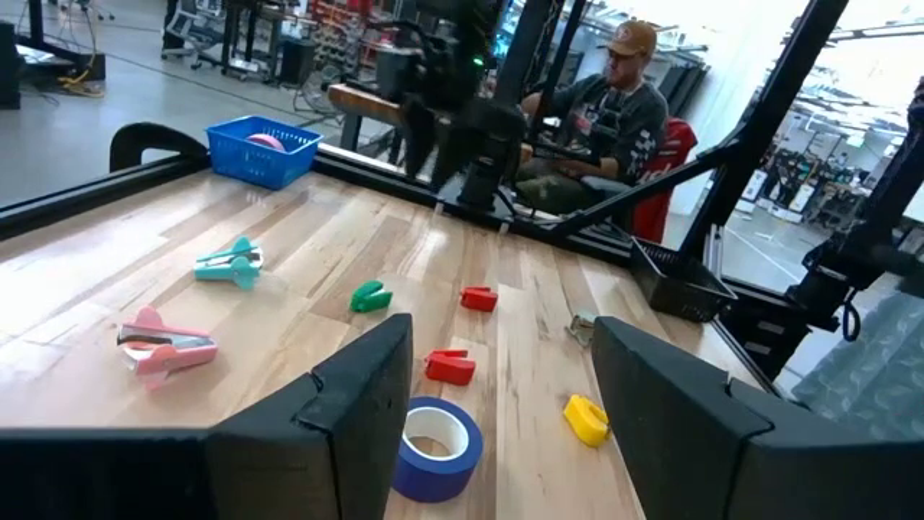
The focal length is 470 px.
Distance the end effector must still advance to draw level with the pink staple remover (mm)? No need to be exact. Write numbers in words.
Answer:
One hundred seventy millimetres.
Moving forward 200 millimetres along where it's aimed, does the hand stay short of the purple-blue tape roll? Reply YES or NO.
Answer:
NO.
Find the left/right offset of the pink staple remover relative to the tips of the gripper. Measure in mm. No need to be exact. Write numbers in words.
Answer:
Two hundred ten millimetres left.
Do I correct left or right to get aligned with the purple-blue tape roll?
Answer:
Left.
